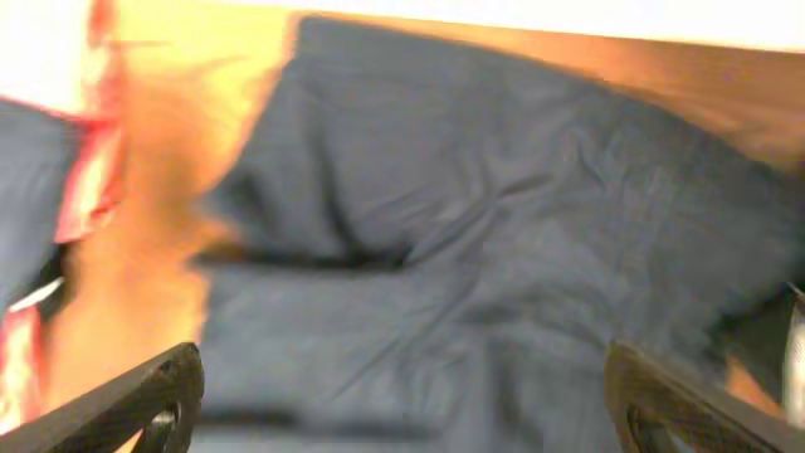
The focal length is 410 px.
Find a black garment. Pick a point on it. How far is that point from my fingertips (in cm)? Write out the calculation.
Where the fingertips would meet: pixel (397, 374), depth ≈ 9.5 cm
Black garment: pixel (493, 219), depth ≈ 37.6 cm
Forward = object depth - fingertip depth = 37.6 - 9.5 = 28.1 cm
Right of the fingertips ≈ 8.8 cm
Down from the fingertips ≈ -4.0 cm
Distance = √(forward² + right² + down²) = √(28.1² + 8.8² + (-4.0)²) = 29.7 cm
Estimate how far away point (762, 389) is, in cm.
29.8
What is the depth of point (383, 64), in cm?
43.0
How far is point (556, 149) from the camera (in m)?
0.368
